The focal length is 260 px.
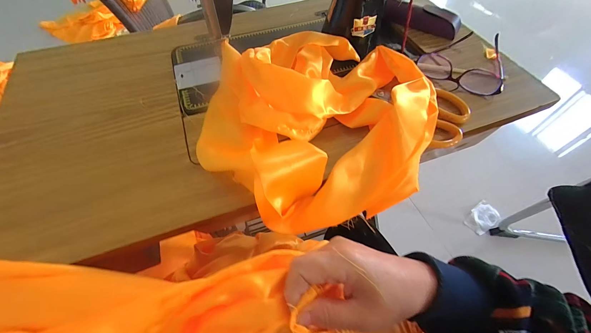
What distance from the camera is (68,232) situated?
0.273 meters

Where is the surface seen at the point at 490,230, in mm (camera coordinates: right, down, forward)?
(767, 251, 1007)

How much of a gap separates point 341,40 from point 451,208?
0.923m

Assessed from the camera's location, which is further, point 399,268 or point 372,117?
point 372,117

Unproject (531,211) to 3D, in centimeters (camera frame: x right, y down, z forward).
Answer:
(78.2, 14.8, 85.1)

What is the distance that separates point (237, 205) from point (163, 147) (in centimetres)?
13.7

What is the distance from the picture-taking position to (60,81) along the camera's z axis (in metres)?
0.404

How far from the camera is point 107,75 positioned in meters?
0.420

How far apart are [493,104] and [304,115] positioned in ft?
1.004

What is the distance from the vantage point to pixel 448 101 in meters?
0.380

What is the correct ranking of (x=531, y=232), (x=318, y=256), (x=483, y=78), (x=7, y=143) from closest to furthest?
1. (x=318, y=256)
2. (x=7, y=143)
3. (x=483, y=78)
4. (x=531, y=232)

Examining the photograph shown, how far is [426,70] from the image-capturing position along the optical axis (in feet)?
1.452

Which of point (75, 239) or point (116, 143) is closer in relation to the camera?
point (75, 239)

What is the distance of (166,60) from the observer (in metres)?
0.449

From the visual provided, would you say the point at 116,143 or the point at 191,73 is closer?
the point at 116,143

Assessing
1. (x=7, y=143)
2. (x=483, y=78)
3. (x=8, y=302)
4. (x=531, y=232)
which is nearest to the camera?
(x=8, y=302)

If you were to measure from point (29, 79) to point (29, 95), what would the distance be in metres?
0.041

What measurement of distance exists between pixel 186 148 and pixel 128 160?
0.072 metres

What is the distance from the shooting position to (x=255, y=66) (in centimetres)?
32.6

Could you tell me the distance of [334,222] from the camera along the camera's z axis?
13.37 inches

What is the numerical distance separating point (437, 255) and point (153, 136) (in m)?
1.063

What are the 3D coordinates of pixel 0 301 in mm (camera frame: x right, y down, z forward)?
(-274, 125, 238)

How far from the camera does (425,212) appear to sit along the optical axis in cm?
104.7
